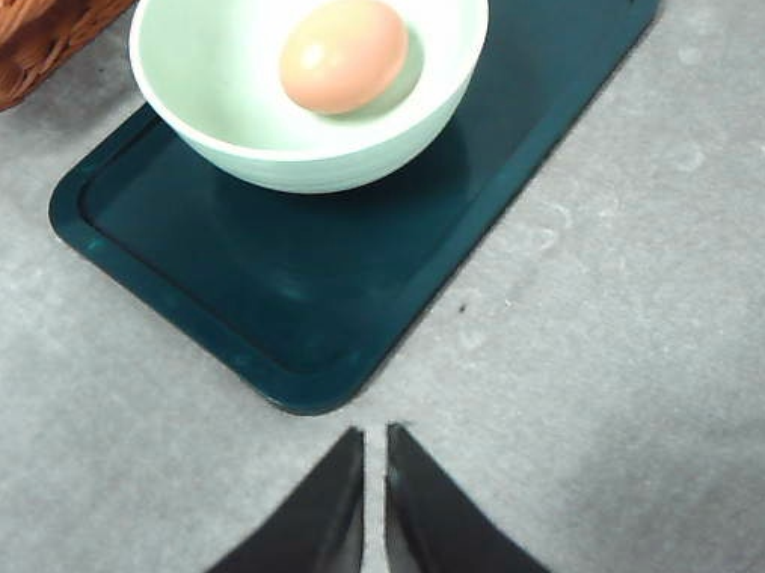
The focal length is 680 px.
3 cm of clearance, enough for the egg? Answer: No
